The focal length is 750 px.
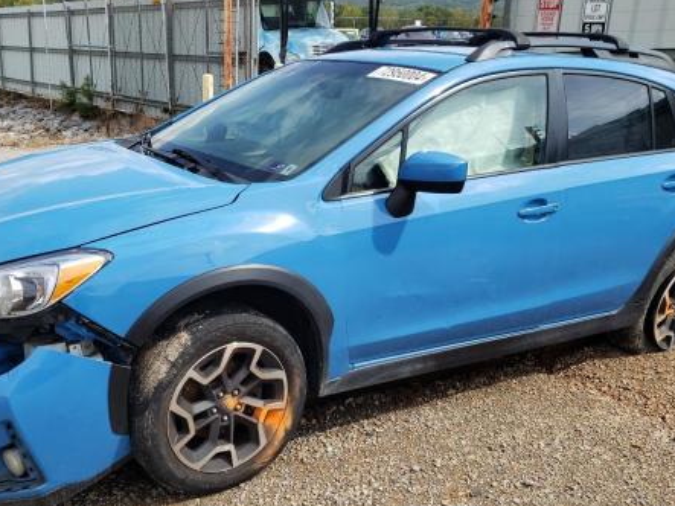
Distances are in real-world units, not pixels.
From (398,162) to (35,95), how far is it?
23692 mm

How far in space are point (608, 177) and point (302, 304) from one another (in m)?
1.78

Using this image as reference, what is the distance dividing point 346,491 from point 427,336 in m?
0.77

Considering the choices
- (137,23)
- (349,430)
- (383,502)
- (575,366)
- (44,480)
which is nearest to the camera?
(44,480)

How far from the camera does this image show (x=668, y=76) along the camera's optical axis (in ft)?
13.8

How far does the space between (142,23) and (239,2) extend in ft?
13.8

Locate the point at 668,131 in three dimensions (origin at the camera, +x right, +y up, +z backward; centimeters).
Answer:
(175, 64, -411)

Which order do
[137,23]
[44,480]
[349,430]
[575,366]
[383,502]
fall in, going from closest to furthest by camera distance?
[44,480] < [383,502] < [349,430] < [575,366] < [137,23]

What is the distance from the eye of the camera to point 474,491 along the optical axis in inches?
119

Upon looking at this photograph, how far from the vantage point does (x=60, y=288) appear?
2.43 m

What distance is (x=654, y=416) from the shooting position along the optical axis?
375 centimetres

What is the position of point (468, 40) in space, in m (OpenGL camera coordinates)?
(0.68, 1.10, -4.01)

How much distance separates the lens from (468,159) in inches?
133

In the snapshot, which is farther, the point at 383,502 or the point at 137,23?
the point at 137,23

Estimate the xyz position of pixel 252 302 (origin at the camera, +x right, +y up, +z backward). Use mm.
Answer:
(-331, -192, -2890)

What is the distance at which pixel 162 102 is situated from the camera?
54.8 ft

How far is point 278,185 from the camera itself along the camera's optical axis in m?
2.94

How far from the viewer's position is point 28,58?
24087 millimetres

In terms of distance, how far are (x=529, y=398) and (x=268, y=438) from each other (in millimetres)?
1538

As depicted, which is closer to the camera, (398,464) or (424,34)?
(398,464)

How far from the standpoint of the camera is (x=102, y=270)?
8.16 feet

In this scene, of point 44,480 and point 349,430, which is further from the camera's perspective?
point 349,430

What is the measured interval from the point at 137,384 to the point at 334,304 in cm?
83
